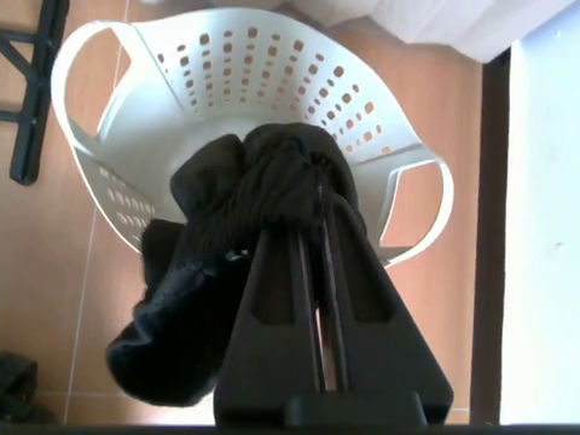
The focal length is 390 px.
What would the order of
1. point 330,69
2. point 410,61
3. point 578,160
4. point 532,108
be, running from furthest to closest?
point 410,61 → point 532,108 → point 578,160 → point 330,69

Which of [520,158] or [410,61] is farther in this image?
[410,61]

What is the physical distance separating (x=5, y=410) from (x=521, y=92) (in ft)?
3.480

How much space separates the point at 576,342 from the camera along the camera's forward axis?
66.3 centimetres

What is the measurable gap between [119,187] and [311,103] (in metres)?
0.356

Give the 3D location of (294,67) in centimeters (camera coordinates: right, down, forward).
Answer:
(0.7, -23.8, 62.7)

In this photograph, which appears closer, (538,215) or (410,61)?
(538,215)

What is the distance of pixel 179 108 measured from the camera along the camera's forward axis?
68.3cm

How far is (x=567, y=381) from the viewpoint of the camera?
0.671m

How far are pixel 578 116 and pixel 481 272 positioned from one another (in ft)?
1.185

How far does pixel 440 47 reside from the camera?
95.3 cm

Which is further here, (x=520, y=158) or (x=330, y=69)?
(x=520, y=158)

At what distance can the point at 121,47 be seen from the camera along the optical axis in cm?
81.1

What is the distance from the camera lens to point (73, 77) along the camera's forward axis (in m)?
0.786

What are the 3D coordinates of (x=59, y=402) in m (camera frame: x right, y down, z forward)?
(-0.426, 0.343, 0.713)

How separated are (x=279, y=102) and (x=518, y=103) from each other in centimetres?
51.2

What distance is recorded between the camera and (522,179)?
814 mm

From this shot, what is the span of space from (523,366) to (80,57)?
106.9 cm

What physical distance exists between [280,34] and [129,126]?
25.3cm

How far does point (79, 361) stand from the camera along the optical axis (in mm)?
727

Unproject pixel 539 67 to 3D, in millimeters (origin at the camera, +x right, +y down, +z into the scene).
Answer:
(498, -301, 799)

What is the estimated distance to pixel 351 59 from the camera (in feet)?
1.824

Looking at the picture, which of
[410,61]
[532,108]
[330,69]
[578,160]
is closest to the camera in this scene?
[330,69]
